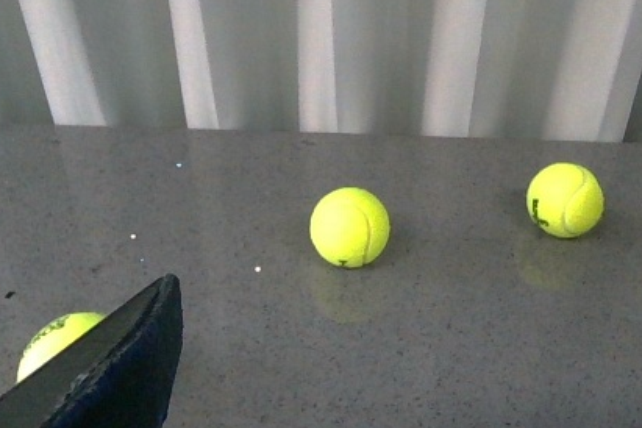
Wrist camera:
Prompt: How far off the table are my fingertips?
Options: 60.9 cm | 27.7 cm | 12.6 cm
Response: 27.7 cm

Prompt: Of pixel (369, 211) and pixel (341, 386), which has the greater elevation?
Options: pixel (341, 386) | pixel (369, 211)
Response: pixel (369, 211)

